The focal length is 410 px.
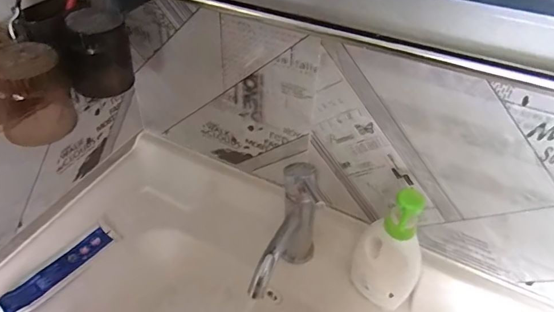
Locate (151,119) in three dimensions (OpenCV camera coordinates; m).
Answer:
(-0.243, -0.071, 0.774)

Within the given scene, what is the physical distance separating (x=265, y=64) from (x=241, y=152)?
0.188 metres

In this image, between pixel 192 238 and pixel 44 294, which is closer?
pixel 44 294

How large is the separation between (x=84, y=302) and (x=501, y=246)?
0.578 meters

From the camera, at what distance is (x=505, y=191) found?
1.685 ft

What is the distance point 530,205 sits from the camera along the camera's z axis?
1.674 ft

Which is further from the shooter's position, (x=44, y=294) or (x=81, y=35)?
(x=44, y=294)

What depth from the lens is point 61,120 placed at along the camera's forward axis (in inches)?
18.77

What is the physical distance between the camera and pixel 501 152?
0.485 meters

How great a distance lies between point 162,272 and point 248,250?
0.148 m

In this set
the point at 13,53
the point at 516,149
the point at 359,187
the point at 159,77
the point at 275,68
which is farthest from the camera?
the point at 159,77

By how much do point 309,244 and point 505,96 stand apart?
0.350 m

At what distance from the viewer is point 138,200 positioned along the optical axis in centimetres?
73.7

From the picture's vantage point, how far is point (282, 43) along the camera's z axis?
0.526 m

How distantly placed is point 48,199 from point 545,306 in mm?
725

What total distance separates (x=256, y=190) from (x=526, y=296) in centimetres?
40.2

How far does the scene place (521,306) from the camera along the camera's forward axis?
59.8 cm

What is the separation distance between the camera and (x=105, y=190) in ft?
2.390

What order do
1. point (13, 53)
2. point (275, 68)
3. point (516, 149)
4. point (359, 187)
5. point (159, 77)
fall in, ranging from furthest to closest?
point (159, 77), point (359, 187), point (275, 68), point (516, 149), point (13, 53)

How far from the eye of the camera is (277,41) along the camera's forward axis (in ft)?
1.729

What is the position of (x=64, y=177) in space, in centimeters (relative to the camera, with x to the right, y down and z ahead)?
(-34.7, 3.4, 64.7)

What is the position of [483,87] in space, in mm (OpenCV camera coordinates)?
(214, -73, 448)

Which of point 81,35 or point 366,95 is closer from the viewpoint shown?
point 81,35
